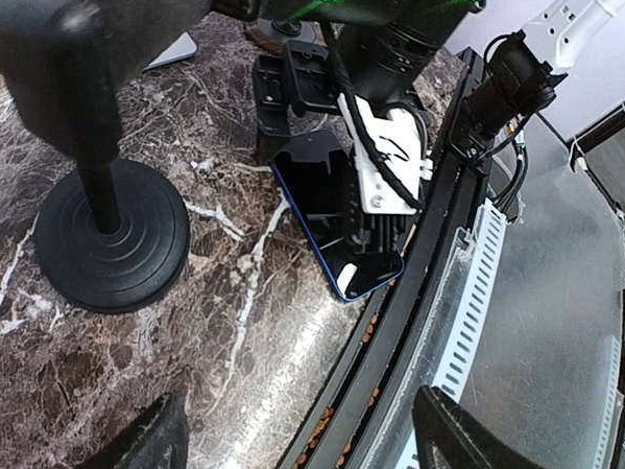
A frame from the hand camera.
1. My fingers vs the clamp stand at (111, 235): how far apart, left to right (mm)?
121 millimeters left
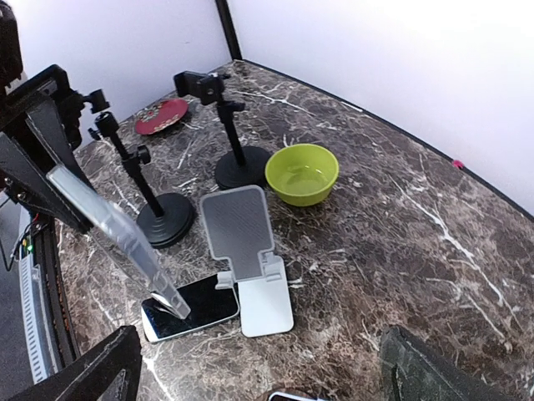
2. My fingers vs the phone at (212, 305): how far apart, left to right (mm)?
64 millimeters left
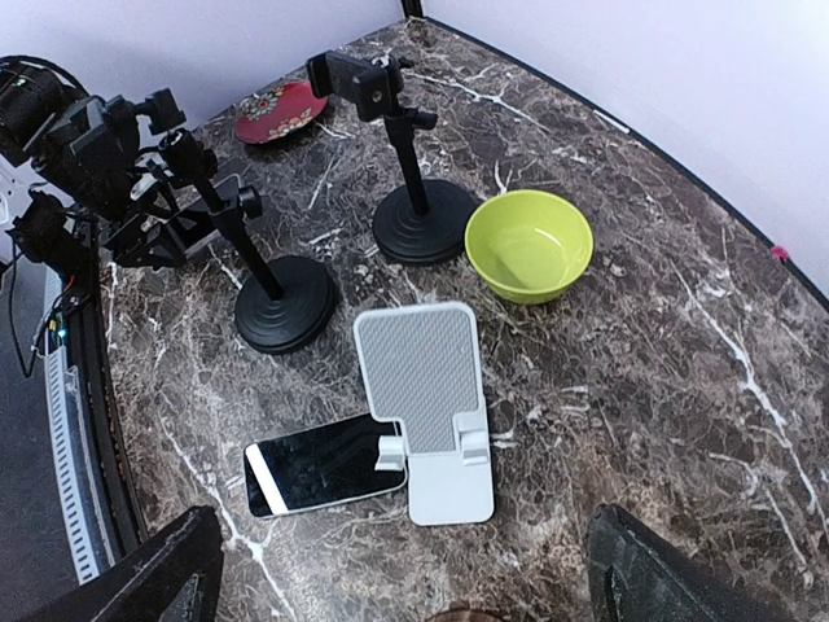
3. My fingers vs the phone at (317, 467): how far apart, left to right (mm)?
72 millimeters left
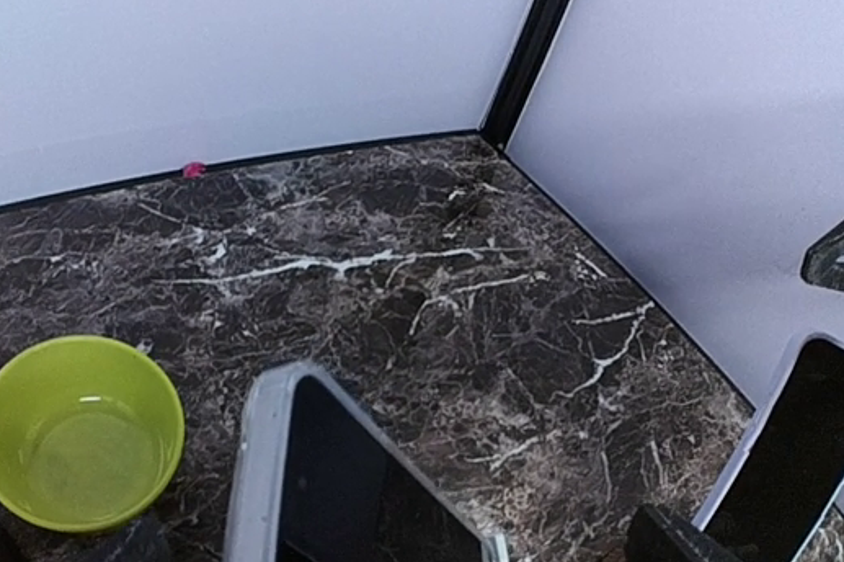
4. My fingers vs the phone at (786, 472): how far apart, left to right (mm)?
198 millimeters right
